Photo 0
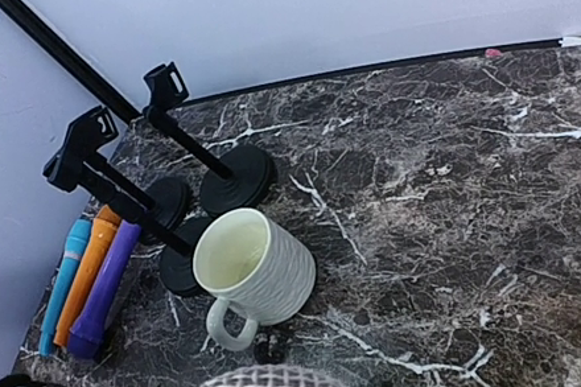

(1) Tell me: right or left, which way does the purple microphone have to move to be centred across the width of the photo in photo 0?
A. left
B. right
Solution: B.
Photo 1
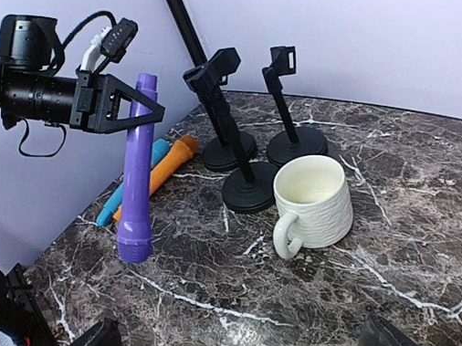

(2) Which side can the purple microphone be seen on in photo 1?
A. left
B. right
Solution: A.
